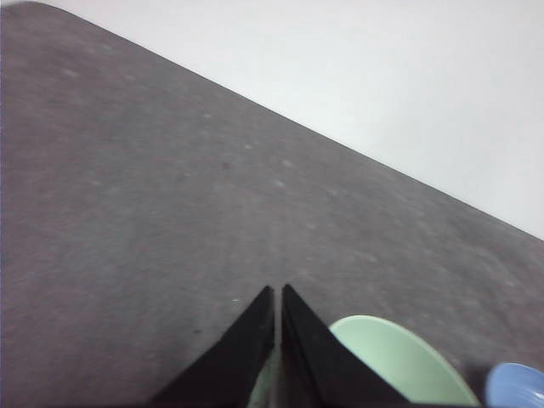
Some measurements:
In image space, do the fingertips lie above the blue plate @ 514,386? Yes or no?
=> yes
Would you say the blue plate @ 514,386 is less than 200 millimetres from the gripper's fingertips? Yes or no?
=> no
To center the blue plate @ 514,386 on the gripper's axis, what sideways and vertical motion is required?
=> 235 millimetres to the right and 235 millimetres down
